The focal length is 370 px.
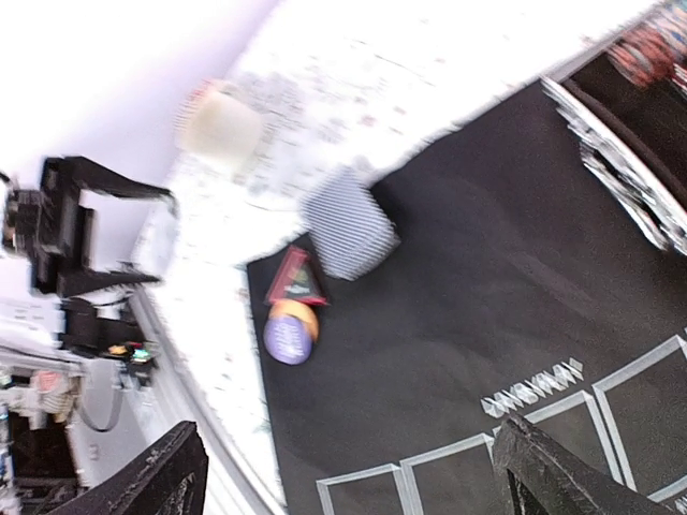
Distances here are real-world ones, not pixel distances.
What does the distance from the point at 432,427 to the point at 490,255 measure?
0.454ft

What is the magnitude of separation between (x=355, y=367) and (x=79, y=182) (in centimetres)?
26.1

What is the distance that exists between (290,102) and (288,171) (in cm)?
11.8

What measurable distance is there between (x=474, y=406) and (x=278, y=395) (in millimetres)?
187

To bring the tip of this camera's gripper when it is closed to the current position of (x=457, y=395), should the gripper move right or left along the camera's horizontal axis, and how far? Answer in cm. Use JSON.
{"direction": "right", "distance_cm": 8.2}

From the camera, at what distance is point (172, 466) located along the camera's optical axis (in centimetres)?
7.0

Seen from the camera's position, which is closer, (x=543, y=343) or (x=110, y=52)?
(x=543, y=343)

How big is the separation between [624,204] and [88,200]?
807 millimetres

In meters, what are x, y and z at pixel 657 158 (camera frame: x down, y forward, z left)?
(-0.061, 0.166, -0.196)

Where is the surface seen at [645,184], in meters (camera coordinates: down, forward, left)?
(-0.045, 0.176, -0.191)

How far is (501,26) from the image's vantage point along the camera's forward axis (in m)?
0.311

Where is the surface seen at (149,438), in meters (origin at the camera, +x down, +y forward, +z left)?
(0.291, 0.474, 0.311)

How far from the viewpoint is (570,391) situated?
0.203 m

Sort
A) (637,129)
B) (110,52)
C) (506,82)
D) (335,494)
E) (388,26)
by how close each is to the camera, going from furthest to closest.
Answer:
(110,52) → (388,26) → (506,82) → (335,494) → (637,129)

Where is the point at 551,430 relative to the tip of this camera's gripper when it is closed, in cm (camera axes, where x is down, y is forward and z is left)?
(6.7, 10.9, -13.9)

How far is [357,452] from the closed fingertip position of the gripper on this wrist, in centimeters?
21.4

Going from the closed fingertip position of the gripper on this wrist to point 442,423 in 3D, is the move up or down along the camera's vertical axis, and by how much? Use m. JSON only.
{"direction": "down", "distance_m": 0.074}

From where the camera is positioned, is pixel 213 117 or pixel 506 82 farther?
pixel 213 117

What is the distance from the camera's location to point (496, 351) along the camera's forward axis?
24.3 centimetres

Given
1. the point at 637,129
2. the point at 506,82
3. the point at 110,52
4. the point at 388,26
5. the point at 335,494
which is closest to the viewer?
the point at 637,129

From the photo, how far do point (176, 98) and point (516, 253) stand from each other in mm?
666

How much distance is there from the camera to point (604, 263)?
0.212 m

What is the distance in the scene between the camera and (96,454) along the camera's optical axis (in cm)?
60.3

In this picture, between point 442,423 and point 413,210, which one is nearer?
point 442,423

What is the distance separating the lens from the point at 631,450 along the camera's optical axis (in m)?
0.165

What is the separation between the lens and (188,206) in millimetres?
568

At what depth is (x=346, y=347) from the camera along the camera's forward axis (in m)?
0.317
